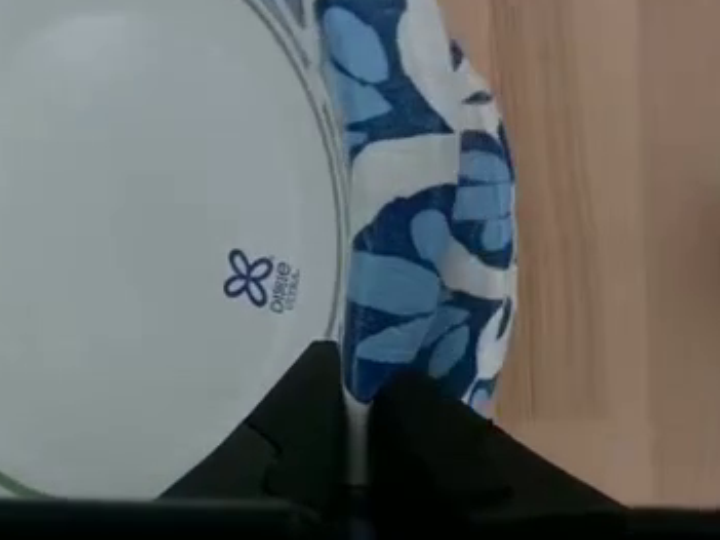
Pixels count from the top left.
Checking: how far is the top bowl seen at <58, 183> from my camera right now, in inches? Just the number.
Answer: 5.5
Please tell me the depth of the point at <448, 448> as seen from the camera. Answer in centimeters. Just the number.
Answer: 6.9
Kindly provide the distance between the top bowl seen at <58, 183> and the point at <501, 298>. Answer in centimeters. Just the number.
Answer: 10.0
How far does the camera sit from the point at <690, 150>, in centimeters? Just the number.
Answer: 19.9
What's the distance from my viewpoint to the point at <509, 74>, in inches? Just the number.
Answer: 7.7
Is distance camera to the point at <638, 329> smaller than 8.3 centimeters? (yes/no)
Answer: no
